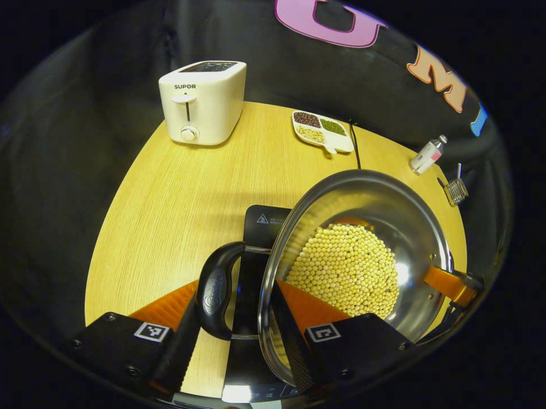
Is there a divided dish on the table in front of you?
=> Yes, there is a divided dish on the table.
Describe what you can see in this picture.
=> A gripper with orange fingers is at the black handle of a metal pot holding many small round yellow beans, on a wooden table with a toaster, a divided dish and a small bottle.
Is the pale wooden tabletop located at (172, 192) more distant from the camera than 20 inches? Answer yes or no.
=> no
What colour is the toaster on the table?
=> The toaster is white.
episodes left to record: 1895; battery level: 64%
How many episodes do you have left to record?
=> I have 1895 episodes left to record.
